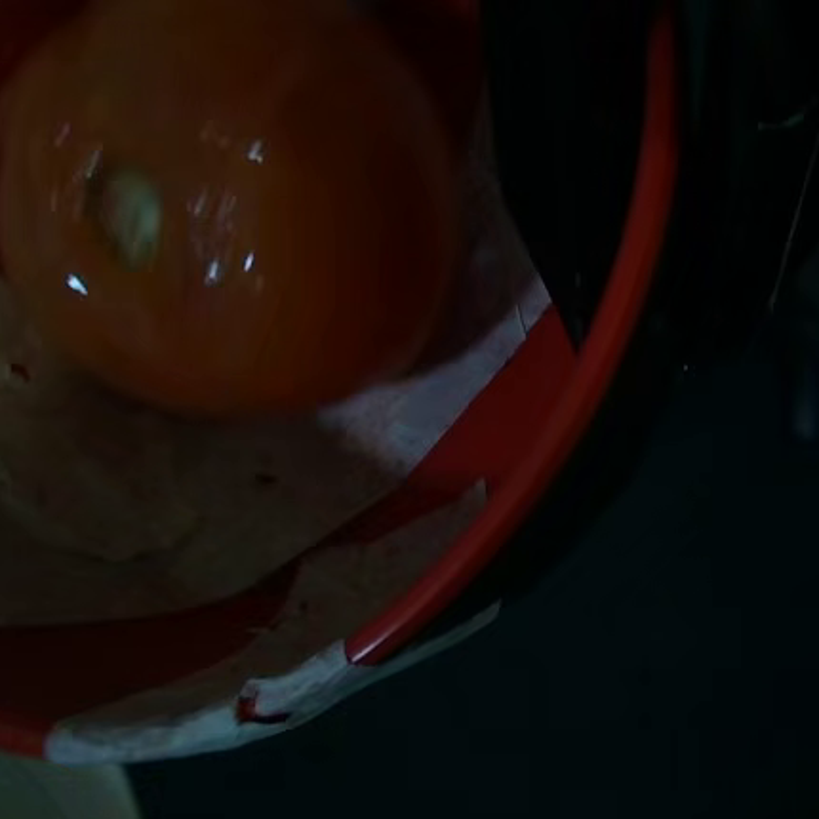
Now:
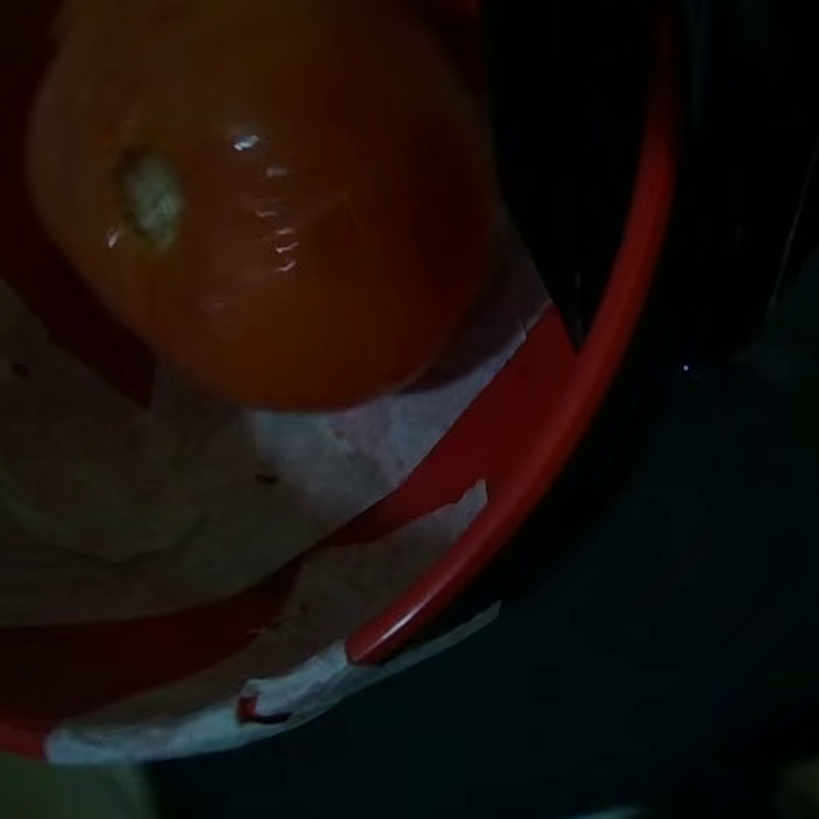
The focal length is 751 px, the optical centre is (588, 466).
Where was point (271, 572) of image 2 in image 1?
moved
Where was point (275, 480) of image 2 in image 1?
moved
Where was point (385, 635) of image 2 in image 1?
on the gripper
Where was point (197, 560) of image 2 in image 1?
moved
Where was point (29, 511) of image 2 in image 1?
moved
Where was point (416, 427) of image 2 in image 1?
moved
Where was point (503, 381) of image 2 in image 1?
moved
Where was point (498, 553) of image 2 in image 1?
on the gripper
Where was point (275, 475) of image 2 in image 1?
moved
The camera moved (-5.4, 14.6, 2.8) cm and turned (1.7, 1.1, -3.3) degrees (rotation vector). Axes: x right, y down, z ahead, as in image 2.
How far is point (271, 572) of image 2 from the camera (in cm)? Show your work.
Match in image 1: it moved, so can't triangulate
Depth by eye: about 13.0 cm
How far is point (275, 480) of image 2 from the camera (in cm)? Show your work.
Match in image 1: it moved, so can't triangulate
Depth by eye: about 13.8 cm
